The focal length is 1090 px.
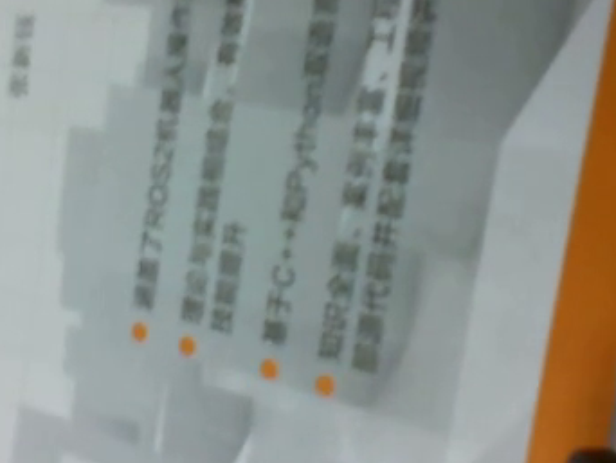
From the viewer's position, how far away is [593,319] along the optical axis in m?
0.132

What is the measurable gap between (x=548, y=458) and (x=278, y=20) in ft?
0.214

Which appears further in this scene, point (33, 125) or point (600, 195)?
point (33, 125)

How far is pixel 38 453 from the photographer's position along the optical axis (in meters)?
0.166

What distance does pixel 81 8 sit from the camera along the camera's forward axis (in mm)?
160

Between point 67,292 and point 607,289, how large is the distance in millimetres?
77

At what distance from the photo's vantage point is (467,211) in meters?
0.137

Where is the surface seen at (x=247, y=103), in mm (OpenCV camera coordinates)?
(-8, -17, 149)

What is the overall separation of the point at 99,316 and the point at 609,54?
79 mm

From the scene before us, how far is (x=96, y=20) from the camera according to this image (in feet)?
0.520

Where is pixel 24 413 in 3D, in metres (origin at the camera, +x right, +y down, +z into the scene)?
(-0.044, 0.028, 0.167)

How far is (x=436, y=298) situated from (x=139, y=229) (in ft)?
0.146

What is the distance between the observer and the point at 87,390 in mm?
162

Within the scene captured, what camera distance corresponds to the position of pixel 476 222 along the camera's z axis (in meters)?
0.137

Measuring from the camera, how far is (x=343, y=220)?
0.144 m

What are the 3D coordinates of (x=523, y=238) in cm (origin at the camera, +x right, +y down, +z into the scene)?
(2.6, 0.1, 13.5)

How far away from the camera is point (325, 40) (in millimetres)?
144

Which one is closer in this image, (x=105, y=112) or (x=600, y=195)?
(x=600, y=195)

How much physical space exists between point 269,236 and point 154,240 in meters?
0.018
